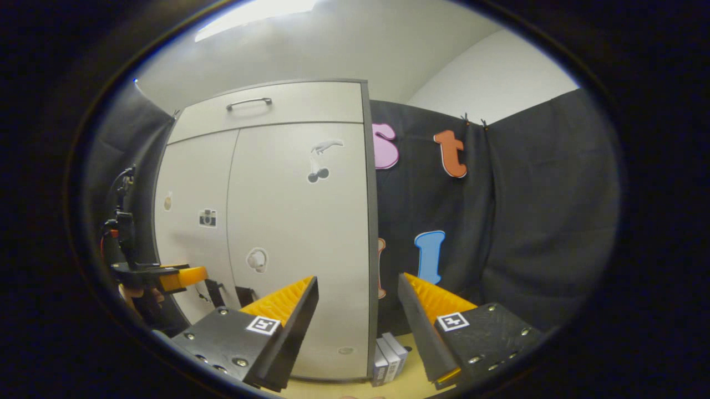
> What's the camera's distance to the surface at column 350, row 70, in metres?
The camera is 1.374 m from the surface at column 350, row 70.
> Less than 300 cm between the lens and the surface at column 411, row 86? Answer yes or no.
yes
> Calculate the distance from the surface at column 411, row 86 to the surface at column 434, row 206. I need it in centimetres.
Around 186.5 cm.
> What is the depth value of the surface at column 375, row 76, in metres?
Estimated at 1.480 m.
